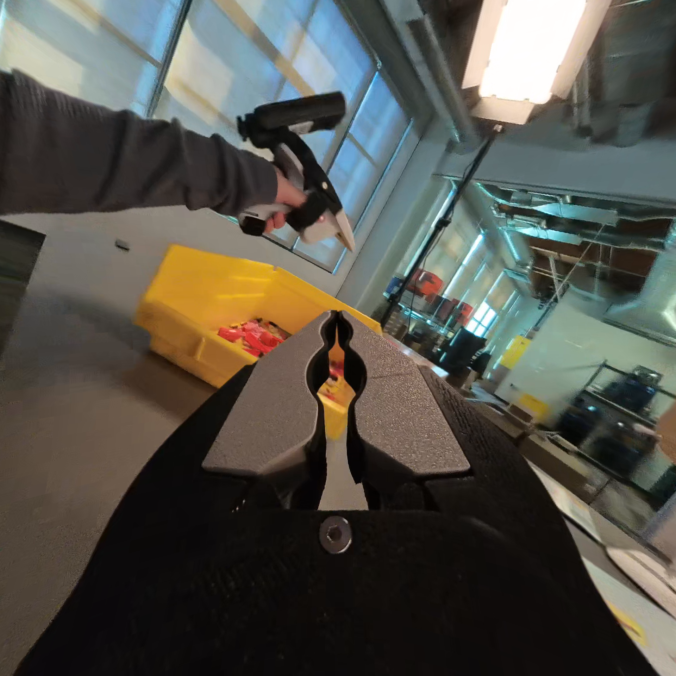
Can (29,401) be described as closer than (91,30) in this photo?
Yes

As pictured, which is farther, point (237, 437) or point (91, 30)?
point (91, 30)

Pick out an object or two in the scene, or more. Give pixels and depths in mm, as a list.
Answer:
- yellow bin (205, 292): 318 mm

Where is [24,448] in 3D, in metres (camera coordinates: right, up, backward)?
(-0.158, -0.056, -0.142)

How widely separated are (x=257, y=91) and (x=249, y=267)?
287.5 centimetres

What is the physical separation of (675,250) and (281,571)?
497.9 centimetres

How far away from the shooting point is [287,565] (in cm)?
4.6

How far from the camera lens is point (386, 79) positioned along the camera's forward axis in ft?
9.78

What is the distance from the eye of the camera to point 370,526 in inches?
2.01

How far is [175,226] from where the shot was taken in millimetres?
2415

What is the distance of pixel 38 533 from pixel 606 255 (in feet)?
20.62

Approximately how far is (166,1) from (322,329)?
304.1 centimetres

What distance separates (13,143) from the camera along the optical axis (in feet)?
0.65

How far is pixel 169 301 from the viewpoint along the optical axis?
0.883ft

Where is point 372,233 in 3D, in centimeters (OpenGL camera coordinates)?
(45.8, 137.7, -374.2)

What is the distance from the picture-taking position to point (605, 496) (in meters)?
3.48

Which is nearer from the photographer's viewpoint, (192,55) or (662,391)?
(192,55)

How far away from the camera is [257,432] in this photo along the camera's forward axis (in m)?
0.07
